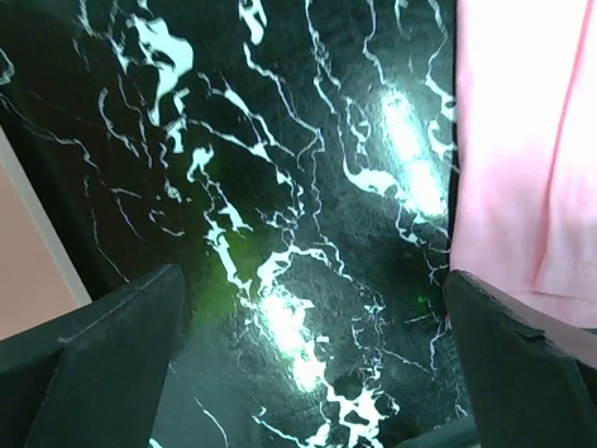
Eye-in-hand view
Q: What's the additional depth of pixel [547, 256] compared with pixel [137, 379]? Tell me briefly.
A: It's 188 millimetres farther away.
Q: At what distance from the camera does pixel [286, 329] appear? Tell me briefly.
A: Estimated at 314 millimetres.
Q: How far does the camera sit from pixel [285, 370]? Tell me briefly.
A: Somewhere near 319 millimetres.
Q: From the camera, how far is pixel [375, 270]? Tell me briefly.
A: Around 308 millimetres.
